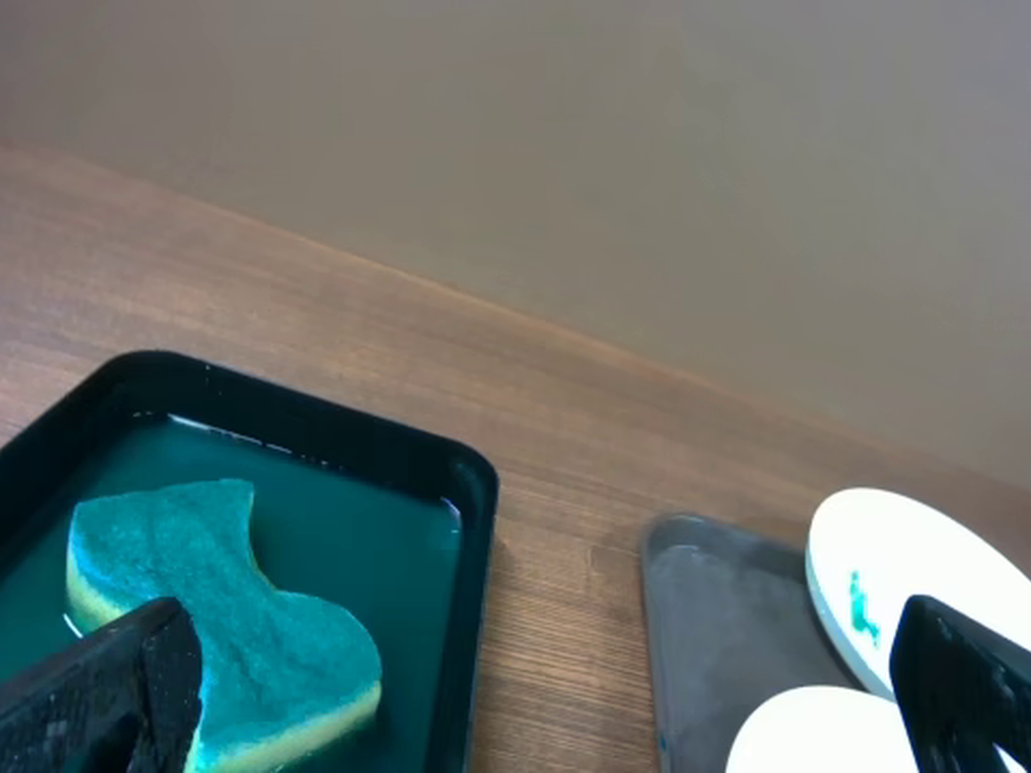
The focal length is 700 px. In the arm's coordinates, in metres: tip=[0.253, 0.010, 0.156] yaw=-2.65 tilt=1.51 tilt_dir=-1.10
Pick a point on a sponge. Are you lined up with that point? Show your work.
Sponge: at (291, 690)
Where the gripper would land if lowered vertically: below the image
Offset right in the image ≈ -0.035 m
Offset up in the image ≈ 0.077 m
Image right, in the arm's axes = (cos(yaw), sin(yaw)) = (cos(-2.65), sin(-2.65)) = (-0.882, -0.472)
Image up, in the arm's axes = (-sin(yaw), cos(yaw)) = (0.472, -0.882)
Move = offset right · image right + offset up · image up = -0.035 · (-0.882, -0.472) + 0.077 · (0.472, -0.882) = (0.067, -0.051) m
Goal = tip + move = (0.253, 0.010) + (0.067, -0.051) = (0.320, -0.041) m
Length of the move = √(0.067² + (-0.051)²) = 0.084 m
Lined up (within 0.02 m)? 0.084 ≥ 0.02, so no
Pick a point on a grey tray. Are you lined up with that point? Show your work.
Grey tray: at (739, 643)
Where the gripper would land if lowered vertically: below the image
Offset right in the image ≈ 0.171 m
Offset up in the image ≈ 0.182 m
Image right, in the arm's axes = (cos(yaw), sin(yaw)) = (cos(-2.65), sin(-2.65)) = (-0.882, -0.472)
Image up, in the arm's axes = (-sin(yaw), cos(yaw)) = (0.472, -0.882)
Move = offset right · image right + offset up · image up = 0.171 · (-0.882, -0.472) + 0.182 · (0.472, -0.882) = (-0.065, -0.241) m
Goal = tip + move = (0.253, 0.010) + (-0.065, -0.241) = (0.188, -0.231) m
Length of the move = √((-0.065)² + (-0.241)²) = 0.250 m
Lined up (within 0.02 m)? 0.250 ≥ 0.02, so no
